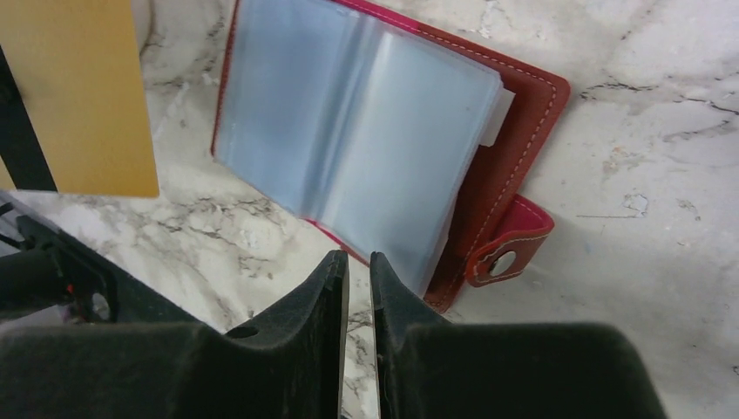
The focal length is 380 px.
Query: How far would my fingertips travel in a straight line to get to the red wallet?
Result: roughly 5.9cm
